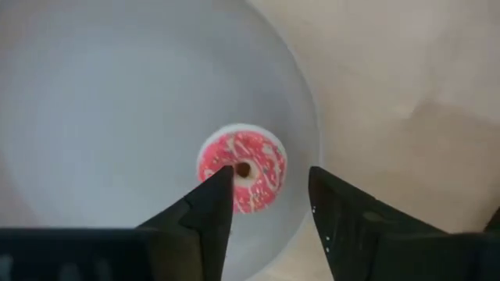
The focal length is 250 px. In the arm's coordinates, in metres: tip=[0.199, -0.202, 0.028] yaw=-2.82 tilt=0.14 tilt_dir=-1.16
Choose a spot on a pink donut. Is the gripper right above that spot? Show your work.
Pink donut: at (244, 147)
Where the gripper would land: (270, 168)
Gap right in the picture ≈ -0.013 m
Gap up in the picture ≈ 0.012 m
Picture right, in the arm's axes = (cos(yaw), sin(yaw)) = (cos(-2.82), sin(-2.82)) = (-0.949, -0.316)
Picture up, in the arm's axes = (-sin(yaw), cos(yaw)) = (0.316, -0.949)
Move = gap right * picture right + gap up * picture up = -0.013 * (-0.949, -0.316) + 0.012 * (0.316, -0.949) = (0.016, -0.007) m
New position = tip + move = (0.199, -0.202) + (0.016, -0.007) = (0.215, -0.209) m
Length of the move = sqrt(0.016^2 + (-0.007)^2) = 0.017 m
Lined up (within 0.02 m)? 0.017 < 0.02, so yes
